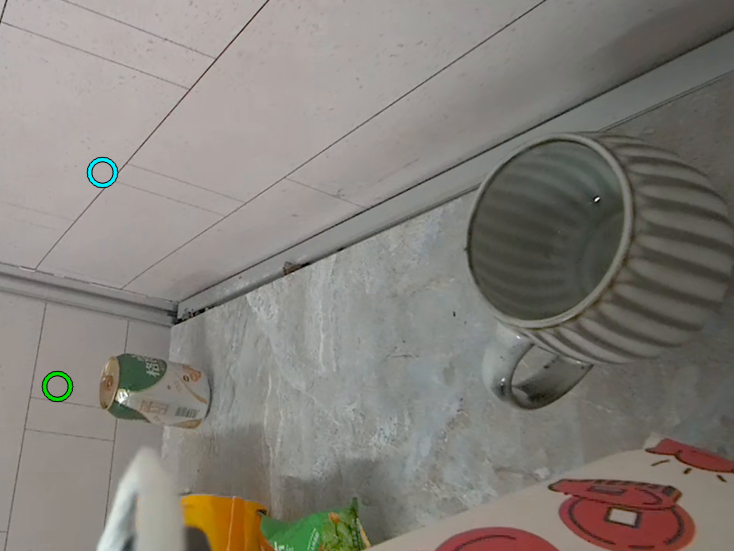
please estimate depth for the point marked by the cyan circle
About 497 millimetres
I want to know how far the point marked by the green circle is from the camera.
About 732 millimetres
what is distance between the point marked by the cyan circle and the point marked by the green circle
About 365 millimetres
